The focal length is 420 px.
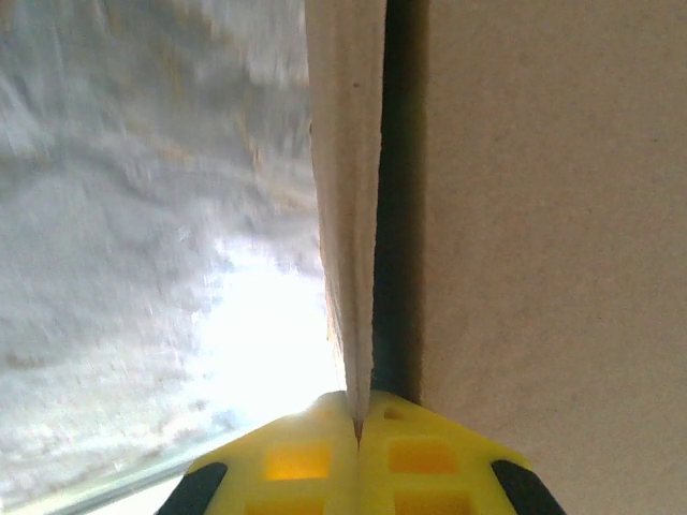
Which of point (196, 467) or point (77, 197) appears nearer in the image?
point (196, 467)

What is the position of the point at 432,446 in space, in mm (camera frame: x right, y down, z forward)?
(14, 32, 70)

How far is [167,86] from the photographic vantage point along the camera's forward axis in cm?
10.5

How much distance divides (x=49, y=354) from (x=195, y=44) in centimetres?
13.3

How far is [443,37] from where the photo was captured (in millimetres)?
107

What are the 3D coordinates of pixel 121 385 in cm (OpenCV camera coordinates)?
(-11.3, 6.4, 20.8)

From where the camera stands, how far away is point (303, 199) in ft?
0.549

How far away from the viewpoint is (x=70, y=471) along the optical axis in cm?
25.7

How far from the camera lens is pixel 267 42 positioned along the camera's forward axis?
0.359ft

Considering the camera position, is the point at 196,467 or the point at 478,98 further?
the point at 478,98

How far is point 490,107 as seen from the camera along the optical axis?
0.114m

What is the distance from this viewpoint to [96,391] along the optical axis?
199 millimetres

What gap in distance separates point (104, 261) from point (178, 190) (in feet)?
0.119

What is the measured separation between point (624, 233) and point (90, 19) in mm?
156

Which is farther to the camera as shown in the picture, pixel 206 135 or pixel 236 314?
pixel 236 314

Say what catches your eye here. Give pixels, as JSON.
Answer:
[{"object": "broad panel", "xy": [537, 215]}]

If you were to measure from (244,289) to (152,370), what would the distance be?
67 mm

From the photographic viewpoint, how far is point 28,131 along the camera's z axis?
0.316 ft
